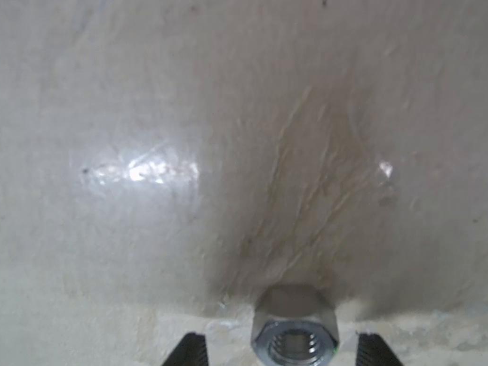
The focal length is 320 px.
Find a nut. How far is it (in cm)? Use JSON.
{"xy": [294, 323], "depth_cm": 9.1}
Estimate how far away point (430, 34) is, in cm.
6.9
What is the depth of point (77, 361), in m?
0.12
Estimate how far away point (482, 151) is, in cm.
8.1
